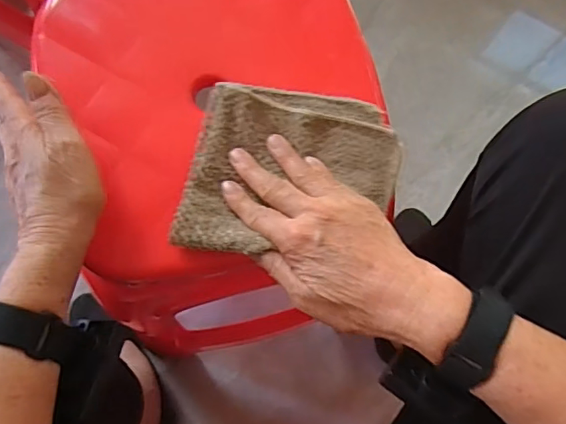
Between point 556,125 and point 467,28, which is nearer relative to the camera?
point 556,125

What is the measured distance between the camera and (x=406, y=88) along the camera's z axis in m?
0.944

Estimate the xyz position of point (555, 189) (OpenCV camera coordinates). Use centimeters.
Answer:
(20.1, -1.7, 38.2)

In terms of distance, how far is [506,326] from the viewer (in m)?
0.317

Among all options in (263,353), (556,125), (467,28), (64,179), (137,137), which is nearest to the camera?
(64,179)

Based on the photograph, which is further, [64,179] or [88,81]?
[88,81]

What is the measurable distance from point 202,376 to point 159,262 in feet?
1.453

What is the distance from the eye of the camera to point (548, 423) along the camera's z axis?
0.986 feet

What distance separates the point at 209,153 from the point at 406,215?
1.791 ft

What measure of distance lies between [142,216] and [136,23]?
0.574 ft

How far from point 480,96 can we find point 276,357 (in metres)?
0.602

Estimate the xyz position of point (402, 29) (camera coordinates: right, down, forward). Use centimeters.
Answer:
(22.4, -34.4, 97.3)

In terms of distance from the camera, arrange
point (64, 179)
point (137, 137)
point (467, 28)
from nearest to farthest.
point (64, 179) < point (137, 137) < point (467, 28)

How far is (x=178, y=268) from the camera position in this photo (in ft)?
1.370

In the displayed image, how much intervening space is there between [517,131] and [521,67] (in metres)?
0.627

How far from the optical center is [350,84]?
449 millimetres

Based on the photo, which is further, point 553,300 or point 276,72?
point 276,72

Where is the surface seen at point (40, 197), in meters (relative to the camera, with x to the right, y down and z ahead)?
(-0.162, -0.010, 0.352)

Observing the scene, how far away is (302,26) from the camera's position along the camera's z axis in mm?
463

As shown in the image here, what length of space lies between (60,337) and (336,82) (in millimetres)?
292

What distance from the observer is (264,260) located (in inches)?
14.69

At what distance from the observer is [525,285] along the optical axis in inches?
15.49

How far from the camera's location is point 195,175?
40.5 cm
